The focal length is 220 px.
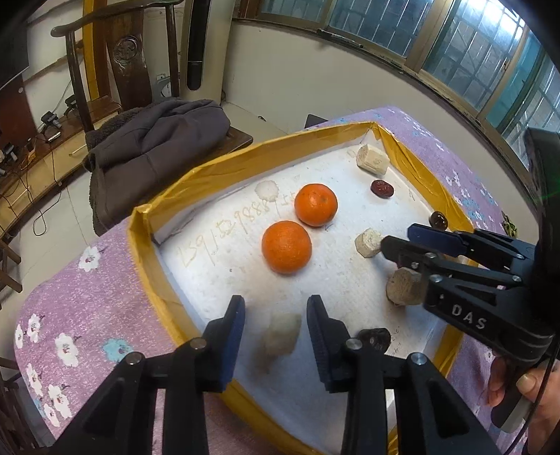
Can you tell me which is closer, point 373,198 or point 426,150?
point 373,198

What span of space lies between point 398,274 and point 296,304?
3.53 inches

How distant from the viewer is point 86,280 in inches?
4.53

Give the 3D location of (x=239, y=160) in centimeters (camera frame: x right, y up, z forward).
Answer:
(-3.0, 5.1, 16.0)

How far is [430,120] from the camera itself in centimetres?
90.9

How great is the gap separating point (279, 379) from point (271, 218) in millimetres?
121

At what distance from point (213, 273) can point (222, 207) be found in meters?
0.06

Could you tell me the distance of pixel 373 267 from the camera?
0.18 m

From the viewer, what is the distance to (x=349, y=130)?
24.7cm

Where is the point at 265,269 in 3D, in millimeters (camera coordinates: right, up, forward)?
(-11, -30, 155)

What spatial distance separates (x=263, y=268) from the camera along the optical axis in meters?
0.16

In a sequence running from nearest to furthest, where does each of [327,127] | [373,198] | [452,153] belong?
[327,127]
[373,198]
[452,153]

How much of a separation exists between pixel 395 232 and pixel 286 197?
12.2 cm

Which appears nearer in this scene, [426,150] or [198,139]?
[426,150]

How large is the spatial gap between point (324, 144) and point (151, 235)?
0.648 ft

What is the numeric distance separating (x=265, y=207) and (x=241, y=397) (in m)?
0.14

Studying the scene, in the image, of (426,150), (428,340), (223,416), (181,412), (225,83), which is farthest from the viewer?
(225,83)

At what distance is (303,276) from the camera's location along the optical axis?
0.527 feet

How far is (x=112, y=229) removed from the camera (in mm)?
147

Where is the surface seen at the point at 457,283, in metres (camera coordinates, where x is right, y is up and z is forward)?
(0.089, -0.026, 0.082)

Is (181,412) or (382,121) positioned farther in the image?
(382,121)

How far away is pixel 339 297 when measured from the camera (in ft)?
0.52

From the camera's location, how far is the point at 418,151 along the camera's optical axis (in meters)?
0.37
